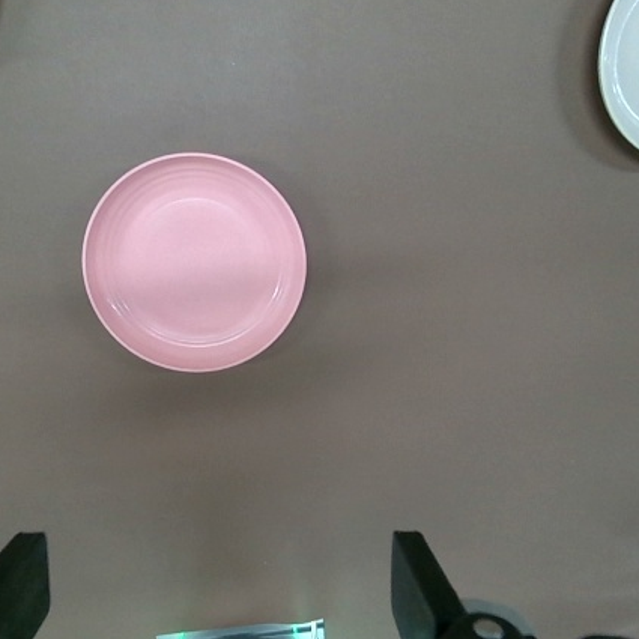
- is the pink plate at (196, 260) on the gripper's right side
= no
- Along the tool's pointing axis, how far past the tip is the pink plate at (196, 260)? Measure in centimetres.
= 38.2
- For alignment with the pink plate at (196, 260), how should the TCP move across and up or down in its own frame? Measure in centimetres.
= left by 4.8, up by 8.7
